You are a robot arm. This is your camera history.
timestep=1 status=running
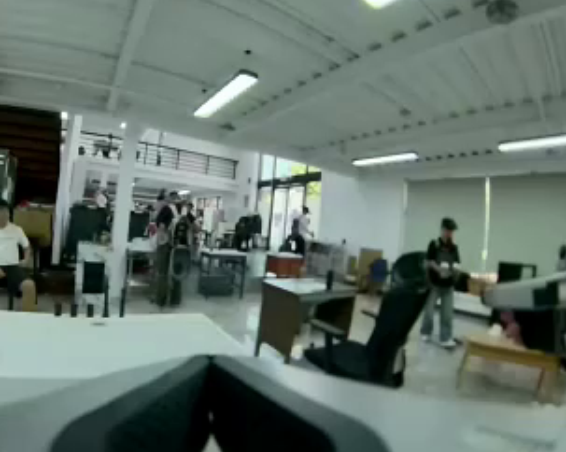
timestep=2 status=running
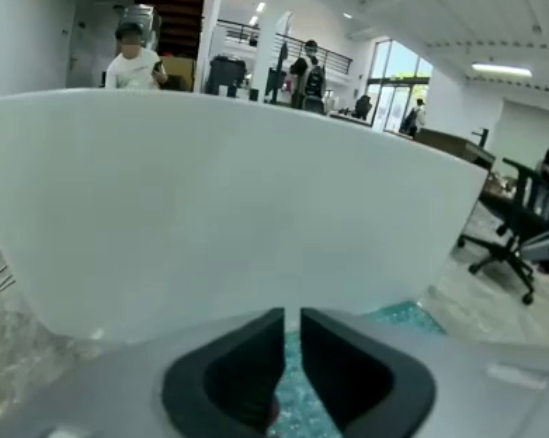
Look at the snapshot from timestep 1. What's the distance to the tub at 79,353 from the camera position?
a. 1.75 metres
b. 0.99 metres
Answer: b
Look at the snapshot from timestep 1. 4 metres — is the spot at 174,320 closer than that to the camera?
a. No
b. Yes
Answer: b
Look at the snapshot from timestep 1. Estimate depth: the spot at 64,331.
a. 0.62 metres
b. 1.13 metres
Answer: b
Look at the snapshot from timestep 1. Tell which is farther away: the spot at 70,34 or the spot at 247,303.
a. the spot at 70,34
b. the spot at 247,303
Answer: b
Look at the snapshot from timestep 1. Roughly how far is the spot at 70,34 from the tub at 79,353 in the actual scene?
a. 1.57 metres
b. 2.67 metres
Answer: b
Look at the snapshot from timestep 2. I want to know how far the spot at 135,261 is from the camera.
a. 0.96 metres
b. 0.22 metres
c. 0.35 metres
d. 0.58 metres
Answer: c
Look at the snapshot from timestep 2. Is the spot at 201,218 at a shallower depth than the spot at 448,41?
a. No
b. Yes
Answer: b
